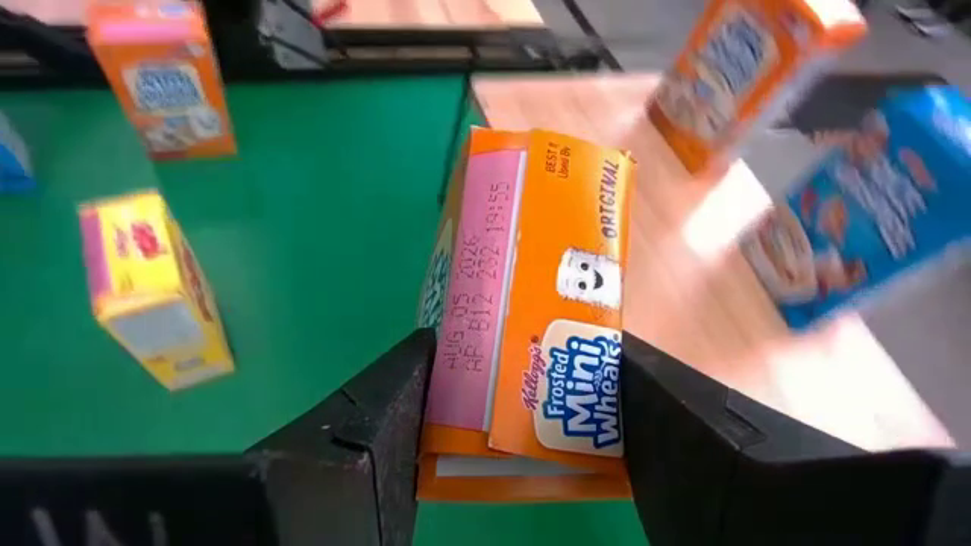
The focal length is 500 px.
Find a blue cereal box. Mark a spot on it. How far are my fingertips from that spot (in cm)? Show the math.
Where the fingertips would meet: at (533, 357), depth ~ 10.9 cm
Blue cereal box: at (871, 219), depth ~ 25.2 cm
Ahead = object depth - fingertip depth = 25.2 - 10.9 = 14.3 cm
Right of the fingertips ~ 18.8 cm
Down from the fingertips ~ -4.6 cm
Distance = sqrt(ahead**2 + right**2 + down**2) = sqrt(14.3**2 + 18.8**2 + (-4.6)**2) = 24.1 cm
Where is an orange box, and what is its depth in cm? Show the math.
Location: (149, 43)
Edge pixels: (113, 88), (218, 64)
Apparent span = sqrt((218 - 113)**2 + (88 - 64)**2) = 108 px
Real span ~ 7.8 cm
Depth = focal length * real span / apparent span = 500 * 7.8 / 108 = 36.1 cm
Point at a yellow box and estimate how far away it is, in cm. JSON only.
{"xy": [153, 304], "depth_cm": 25.4}
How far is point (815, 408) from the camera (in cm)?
27.6
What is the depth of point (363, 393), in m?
0.07
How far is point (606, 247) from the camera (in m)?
0.10
